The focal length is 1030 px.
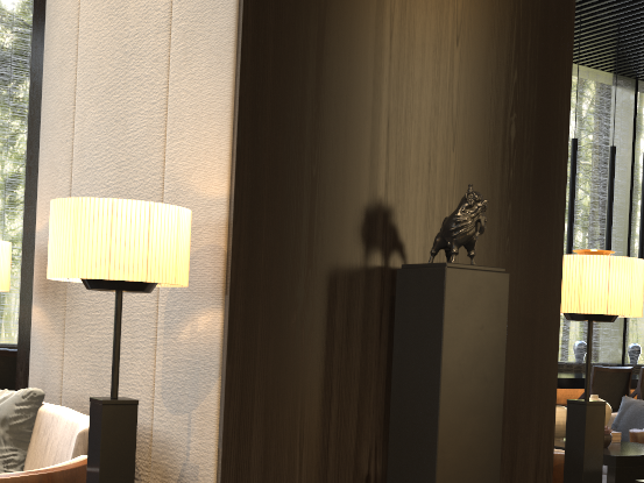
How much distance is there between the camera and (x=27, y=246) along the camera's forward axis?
15.3ft

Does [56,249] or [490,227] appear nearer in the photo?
[56,249]

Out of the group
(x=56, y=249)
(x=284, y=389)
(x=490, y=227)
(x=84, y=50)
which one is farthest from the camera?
(x=84, y=50)

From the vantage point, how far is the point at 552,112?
3.53m

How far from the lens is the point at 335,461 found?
3.01m

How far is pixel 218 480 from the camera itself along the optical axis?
2.87 m

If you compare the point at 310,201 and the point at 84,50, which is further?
the point at 84,50

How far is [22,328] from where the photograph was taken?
463 centimetres

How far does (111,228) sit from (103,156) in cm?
131

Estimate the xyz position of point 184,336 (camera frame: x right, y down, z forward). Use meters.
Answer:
(-0.42, 0.29, 3.16)

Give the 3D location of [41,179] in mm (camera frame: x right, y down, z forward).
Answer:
(-1219, -263, 4583)

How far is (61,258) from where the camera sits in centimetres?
270

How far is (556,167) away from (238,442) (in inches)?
58.2

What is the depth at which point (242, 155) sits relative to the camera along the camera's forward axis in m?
2.91

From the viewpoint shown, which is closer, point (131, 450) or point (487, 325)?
point (131, 450)

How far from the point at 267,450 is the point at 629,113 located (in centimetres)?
950

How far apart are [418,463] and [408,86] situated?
1.15m

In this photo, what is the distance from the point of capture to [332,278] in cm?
304

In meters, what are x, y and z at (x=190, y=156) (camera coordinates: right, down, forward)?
(-0.40, -0.26, 3.22)

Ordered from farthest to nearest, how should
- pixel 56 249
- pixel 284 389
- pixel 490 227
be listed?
pixel 490 227, pixel 284 389, pixel 56 249

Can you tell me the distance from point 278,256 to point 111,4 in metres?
1.51

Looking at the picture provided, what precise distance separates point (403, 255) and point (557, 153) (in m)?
0.74

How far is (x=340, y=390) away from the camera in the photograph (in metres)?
3.04
